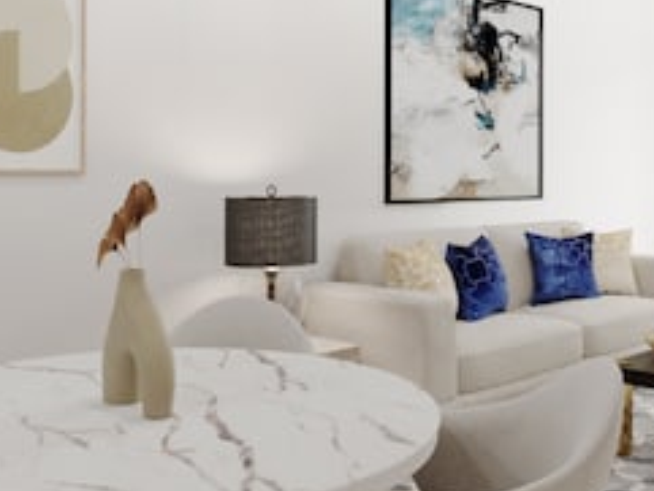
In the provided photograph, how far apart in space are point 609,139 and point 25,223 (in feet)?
12.8

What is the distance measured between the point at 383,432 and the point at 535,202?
13.6 feet

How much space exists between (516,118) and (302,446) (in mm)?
4147

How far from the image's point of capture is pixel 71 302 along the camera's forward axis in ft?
12.1

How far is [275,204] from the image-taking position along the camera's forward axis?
383 cm

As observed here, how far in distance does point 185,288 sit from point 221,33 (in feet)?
3.43

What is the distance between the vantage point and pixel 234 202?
383 centimetres

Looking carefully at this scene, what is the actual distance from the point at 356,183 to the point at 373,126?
293 millimetres

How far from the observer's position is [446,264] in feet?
15.2

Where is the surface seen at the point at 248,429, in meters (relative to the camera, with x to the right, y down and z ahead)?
(-0.12, 0.31, 1.74)

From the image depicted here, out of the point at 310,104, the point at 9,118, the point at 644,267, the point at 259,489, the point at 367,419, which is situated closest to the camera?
the point at 259,489

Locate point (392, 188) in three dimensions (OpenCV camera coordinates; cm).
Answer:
(33, -28, 481)

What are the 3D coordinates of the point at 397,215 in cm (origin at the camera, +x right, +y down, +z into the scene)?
(36, -15, 487)

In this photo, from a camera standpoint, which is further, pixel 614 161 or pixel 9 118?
pixel 614 161

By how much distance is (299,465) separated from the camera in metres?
1.53

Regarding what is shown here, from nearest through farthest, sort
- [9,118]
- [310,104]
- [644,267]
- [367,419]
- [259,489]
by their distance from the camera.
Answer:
[259,489]
[367,419]
[9,118]
[310,104]
[644,267]

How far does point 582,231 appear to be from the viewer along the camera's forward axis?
18.2 feet

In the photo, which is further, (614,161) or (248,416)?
(614,161)

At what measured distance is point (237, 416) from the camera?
1.83 meters

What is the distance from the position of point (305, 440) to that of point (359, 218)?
3084 mm

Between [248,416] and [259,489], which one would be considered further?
[248,416]

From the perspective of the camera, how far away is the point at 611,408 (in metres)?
1.72

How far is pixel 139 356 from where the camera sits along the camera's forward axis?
183 centimetres
